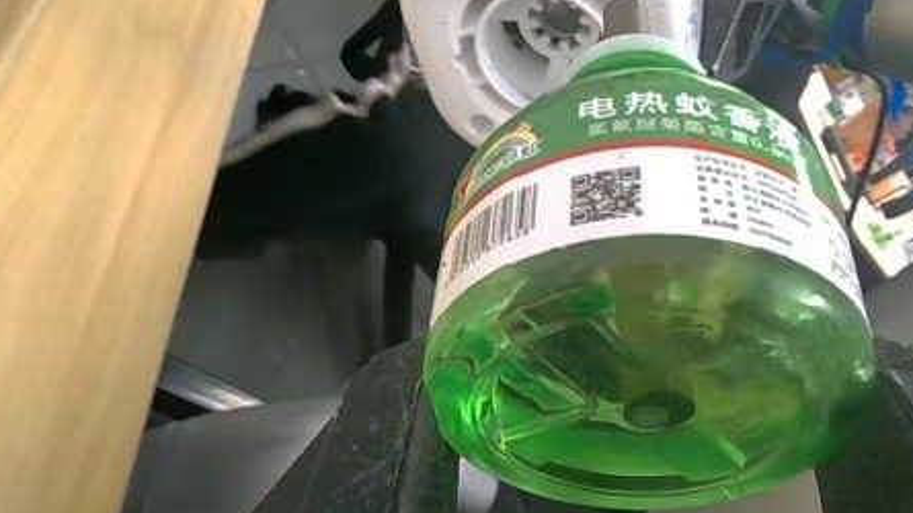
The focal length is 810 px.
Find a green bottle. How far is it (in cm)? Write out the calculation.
Pixel: (651, 339)
Opposite edges: (445, 243), (863, 308)
Size in the image = √((863 - 445)² + (308 - 243)²) = 423 px
Physical size ≈ 3.9 cm
Depth = focal length · physical size / size in the image = 810 · 3.9 / 423 = 7.5 cm
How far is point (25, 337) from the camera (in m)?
0.289
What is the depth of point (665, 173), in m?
0.070
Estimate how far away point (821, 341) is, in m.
0.070
